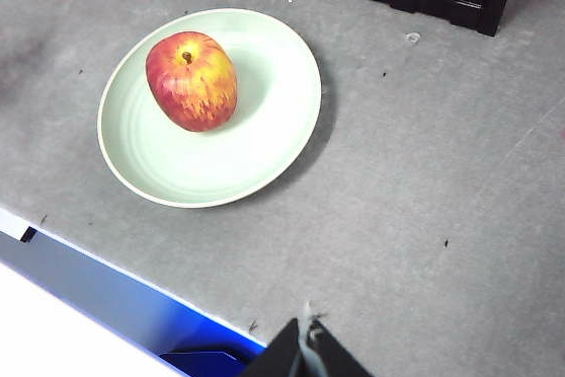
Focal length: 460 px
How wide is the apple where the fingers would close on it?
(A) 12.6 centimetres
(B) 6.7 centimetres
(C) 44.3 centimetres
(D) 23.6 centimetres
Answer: B
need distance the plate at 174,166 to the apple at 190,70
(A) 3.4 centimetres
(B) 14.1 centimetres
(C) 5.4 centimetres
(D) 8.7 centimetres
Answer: D
